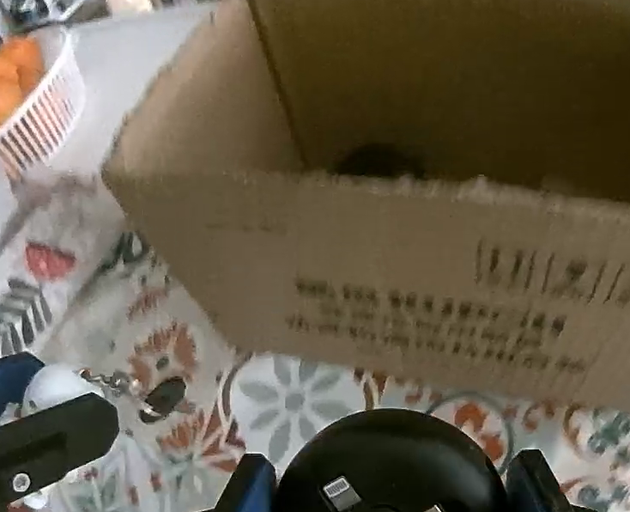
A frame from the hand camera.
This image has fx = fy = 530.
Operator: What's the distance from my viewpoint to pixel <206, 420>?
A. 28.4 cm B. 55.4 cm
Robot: A.
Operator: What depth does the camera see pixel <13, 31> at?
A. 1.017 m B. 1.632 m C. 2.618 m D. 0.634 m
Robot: B.
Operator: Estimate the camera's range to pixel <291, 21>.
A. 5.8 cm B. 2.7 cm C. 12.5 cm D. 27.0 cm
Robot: D.
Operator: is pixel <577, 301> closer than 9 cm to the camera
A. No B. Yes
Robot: A.
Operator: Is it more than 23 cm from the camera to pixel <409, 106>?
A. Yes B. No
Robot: A.
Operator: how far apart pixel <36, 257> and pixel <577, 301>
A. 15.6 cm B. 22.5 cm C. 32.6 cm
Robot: C.
